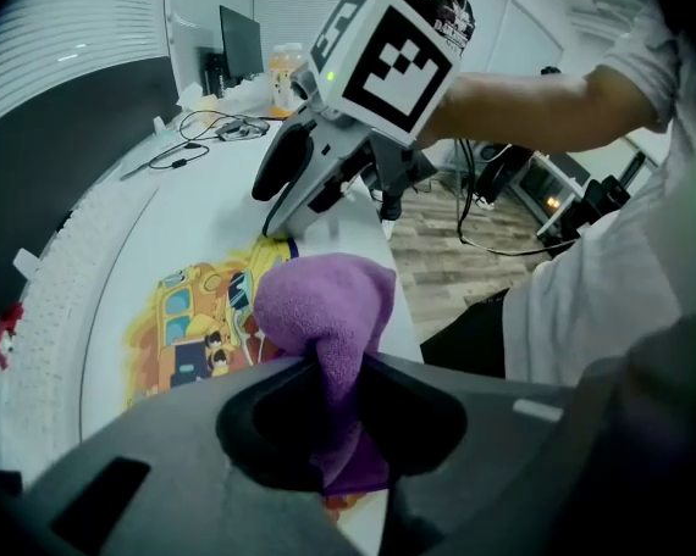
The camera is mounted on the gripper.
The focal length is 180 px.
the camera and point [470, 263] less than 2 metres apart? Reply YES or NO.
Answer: YES
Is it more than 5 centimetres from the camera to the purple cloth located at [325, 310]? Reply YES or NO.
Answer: YES
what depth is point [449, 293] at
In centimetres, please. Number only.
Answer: 113.3
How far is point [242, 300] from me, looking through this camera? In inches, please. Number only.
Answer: 5.3
